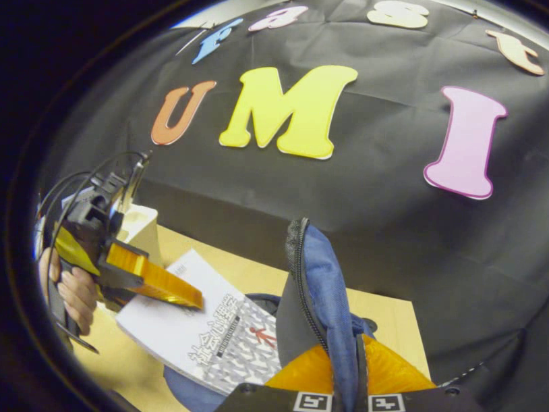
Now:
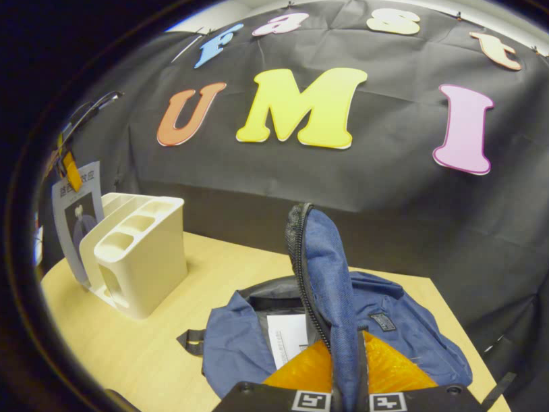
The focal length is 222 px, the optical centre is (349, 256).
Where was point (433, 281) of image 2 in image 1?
[413, 306]
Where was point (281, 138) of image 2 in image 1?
[261, 144]
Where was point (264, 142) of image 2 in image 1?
[245, 147]
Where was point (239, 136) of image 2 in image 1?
[222, 140]
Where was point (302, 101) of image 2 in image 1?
[284, 103]
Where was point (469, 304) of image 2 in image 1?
[443, 336]
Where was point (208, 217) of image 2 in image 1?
[191, 222]
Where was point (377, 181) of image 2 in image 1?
[357, 198]
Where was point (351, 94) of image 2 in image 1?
[337, 96]
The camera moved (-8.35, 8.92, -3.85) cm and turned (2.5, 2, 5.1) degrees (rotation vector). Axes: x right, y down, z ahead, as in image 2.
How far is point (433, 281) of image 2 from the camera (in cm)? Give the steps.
In image 1: (413, 306)
Lens distortion: too large to triangulate
Estimated depth ≈ 65.6 cm
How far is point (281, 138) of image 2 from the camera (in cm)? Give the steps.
In image 1: (261, 144)
Lens distortion: too large to triangulate
Estimated depth ≈ 52.1 cm
